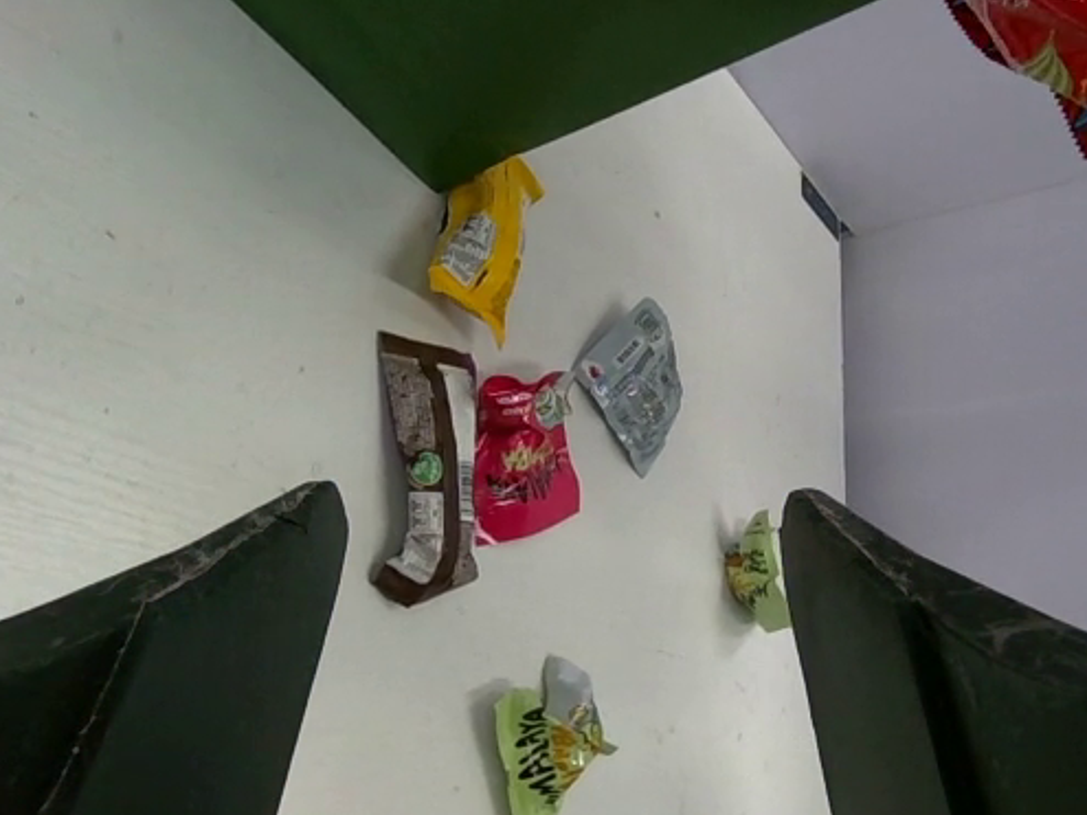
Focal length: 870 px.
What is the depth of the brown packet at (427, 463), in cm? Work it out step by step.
True span: about 13.0 cm
Opposite edges: (424, 601), (431, 346)
Span in the image = sqrt((431 - 424)^2 + (601 - 346)^2) = 255 px
Depth = focal length * true span / span in the image = 870 * 13.0 / 255 = 44.4 cm
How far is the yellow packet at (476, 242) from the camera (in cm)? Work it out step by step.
True span: about 4.2 cm
Opposite edges: (442, 234), (521, 254)
Span in the image = sqrt((521 - 442)^2 + (254 - 234)^2) = 81 px
Depth = focal length * true span / span in the image = 870 * 4.2 / 81 = 45.1 cm
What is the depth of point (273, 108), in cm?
39.3
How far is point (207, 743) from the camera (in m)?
0.098
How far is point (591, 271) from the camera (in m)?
0.584
